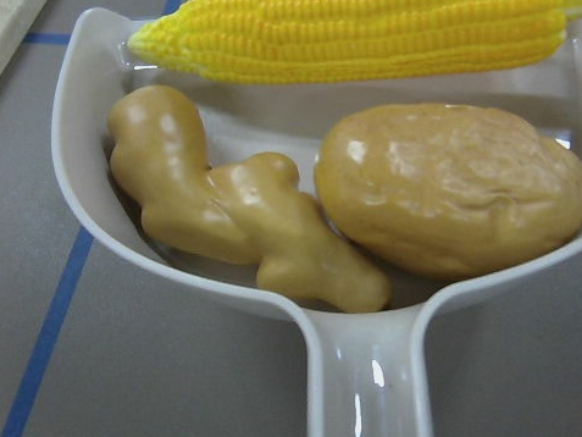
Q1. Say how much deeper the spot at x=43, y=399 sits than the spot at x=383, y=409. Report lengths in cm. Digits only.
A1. 15.1

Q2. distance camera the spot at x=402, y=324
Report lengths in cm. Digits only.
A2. 14.5

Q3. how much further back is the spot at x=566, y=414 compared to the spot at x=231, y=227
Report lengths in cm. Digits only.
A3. 7.2

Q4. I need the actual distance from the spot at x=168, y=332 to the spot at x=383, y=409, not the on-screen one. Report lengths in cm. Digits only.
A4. 18.2

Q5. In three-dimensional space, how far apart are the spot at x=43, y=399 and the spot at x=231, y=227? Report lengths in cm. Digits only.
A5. 16.8

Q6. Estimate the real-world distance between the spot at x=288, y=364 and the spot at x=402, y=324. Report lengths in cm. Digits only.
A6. 14.8

